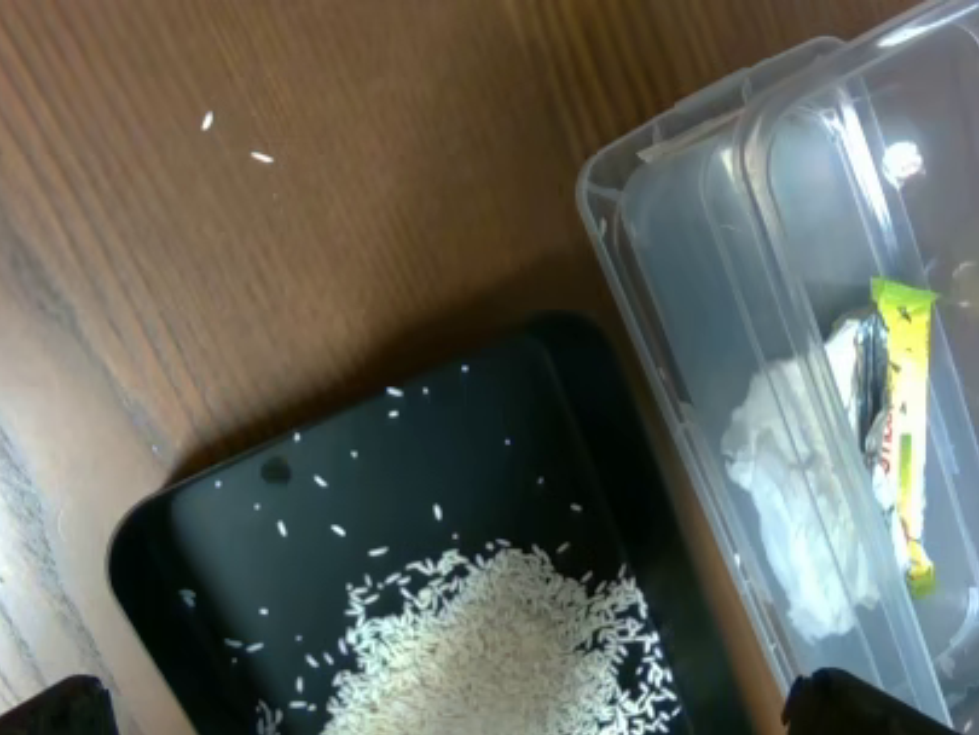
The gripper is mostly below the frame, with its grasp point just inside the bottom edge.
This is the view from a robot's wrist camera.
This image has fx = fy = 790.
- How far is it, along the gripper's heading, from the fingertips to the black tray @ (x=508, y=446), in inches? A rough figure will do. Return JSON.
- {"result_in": 8}
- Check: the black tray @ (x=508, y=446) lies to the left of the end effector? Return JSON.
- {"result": false}
